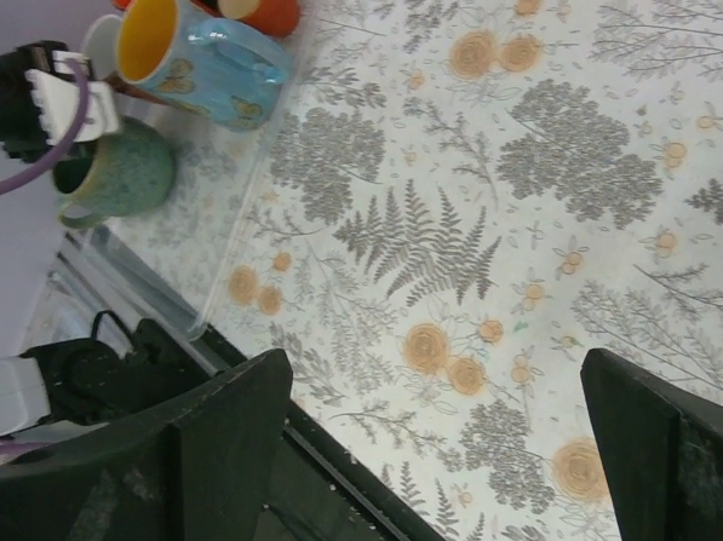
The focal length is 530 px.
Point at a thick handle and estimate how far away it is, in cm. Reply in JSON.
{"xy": [217, 30], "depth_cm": 41.4}
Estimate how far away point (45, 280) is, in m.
0.687
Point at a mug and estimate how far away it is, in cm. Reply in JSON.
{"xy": [118, 182], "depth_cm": 52.0}
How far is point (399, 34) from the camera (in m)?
0.454
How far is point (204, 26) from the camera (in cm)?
41.4
